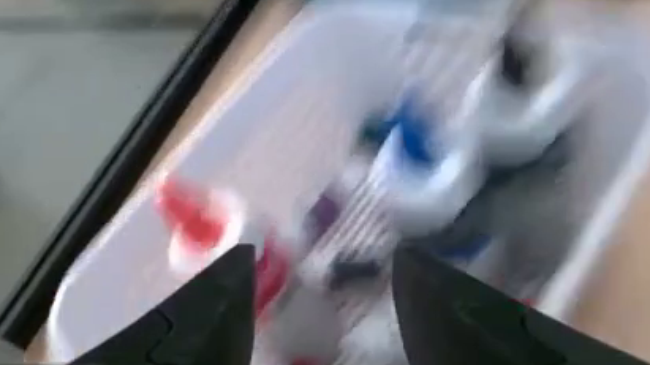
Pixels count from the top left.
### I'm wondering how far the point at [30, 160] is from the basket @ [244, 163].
2118 mm

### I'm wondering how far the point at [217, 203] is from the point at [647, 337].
160 mm

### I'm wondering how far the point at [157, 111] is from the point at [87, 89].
2071 mm

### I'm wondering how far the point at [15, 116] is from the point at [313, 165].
2469 mm

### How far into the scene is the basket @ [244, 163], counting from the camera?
232 mm

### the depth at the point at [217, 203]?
163 mm

